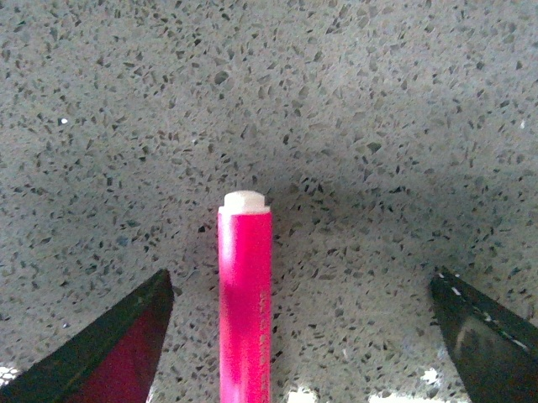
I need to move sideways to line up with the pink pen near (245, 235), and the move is 0.014 meters left.
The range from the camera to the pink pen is 0.095 meters.
